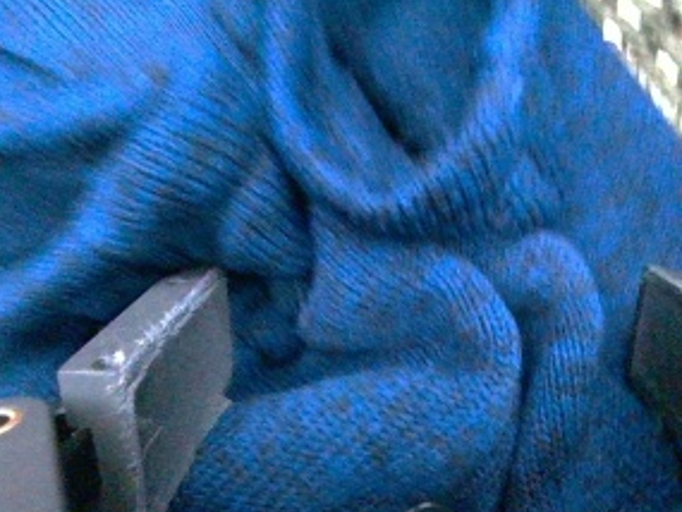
Operator: depth of the blue knitted garment located at (393, 250)
a) 19 centimetres
b) 10 centimetres
Robot: b
Operator: What is the depth value of the spot at (348, 439)?
a) 28 centimetres
b) 8 centimetres
c) 54 centimetres
d) 15 centimetres
Robot: b
Operator: the depth at the spot at (659, 501)?
a) 8 centimetres
b) 13 centimetres
c) 21 centimetres
Robot: a
Operator: Any idea how far the blue knitted garment located at (393, 250) is from the spot at (563, 503)?
a) 1 centimetre
b) 3 centimetres
c) 6 centimetres
d) 12 centimetres
Robot: c
Operator: What's the distance from my viewpoint to the spot at (611, 458)?
a) 12 centimetres
b) 17 centimetres
c) 6 centimetres
d) 9 centimetres
Robot: d
Operator: Depth to the spot at (185, 238), please.
a) 9 centimetres
b) 4 centimetres
Robot: a
